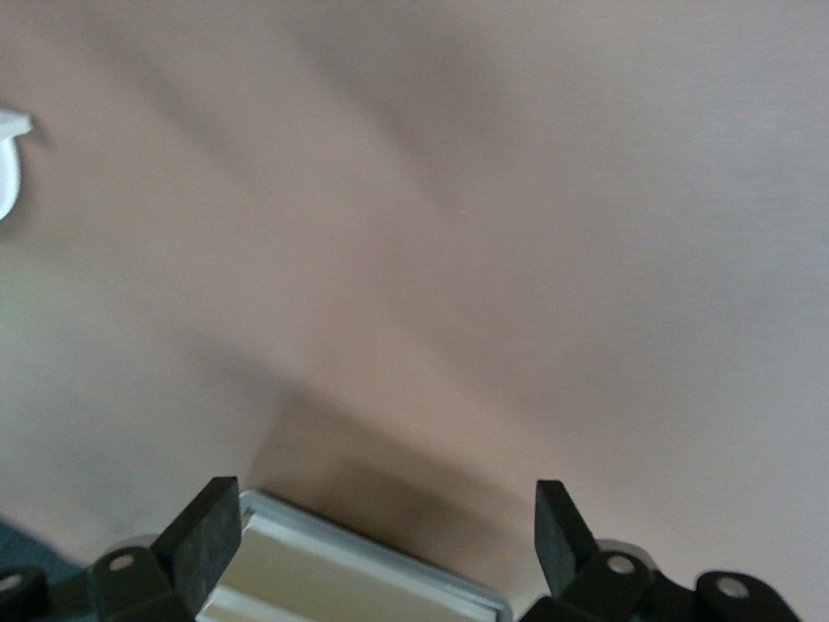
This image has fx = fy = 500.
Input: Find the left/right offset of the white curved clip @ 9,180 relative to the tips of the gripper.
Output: 227 mm to the left
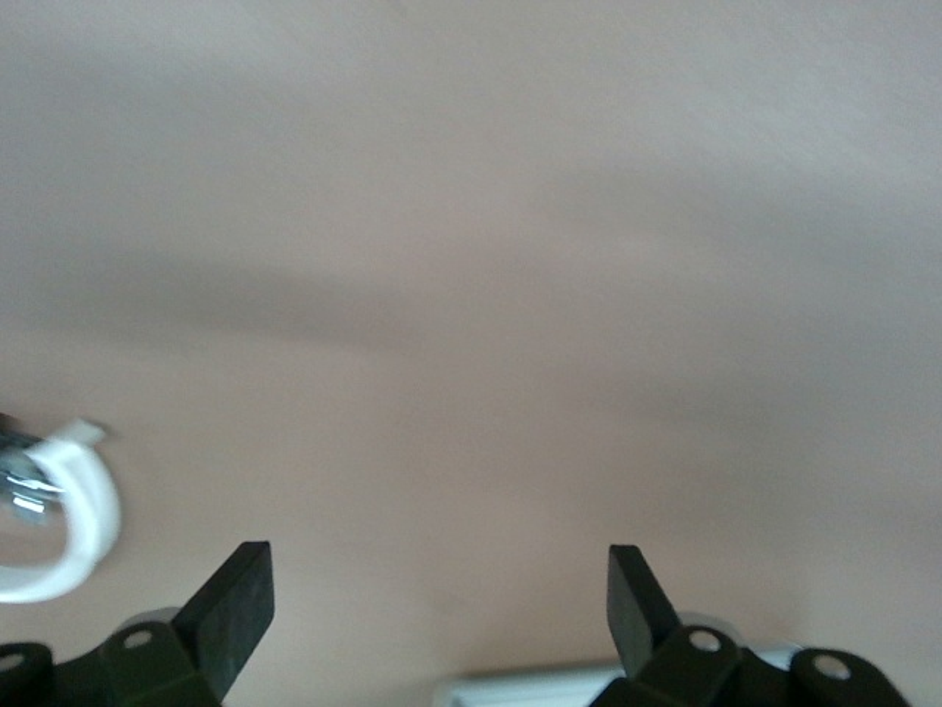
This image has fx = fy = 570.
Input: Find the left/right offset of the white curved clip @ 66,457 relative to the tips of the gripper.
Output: 245 mm to the left
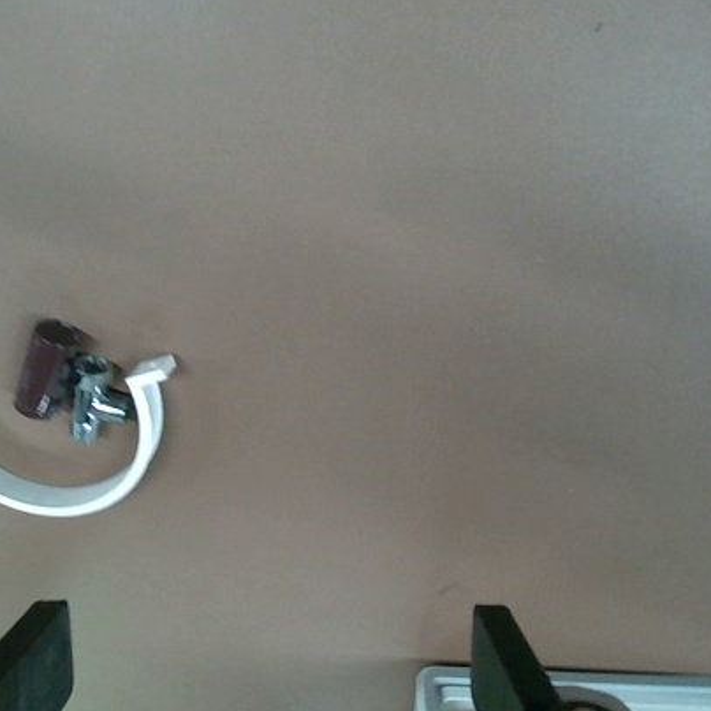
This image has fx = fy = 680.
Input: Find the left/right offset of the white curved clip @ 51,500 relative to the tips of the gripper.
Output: 179 mm to the left
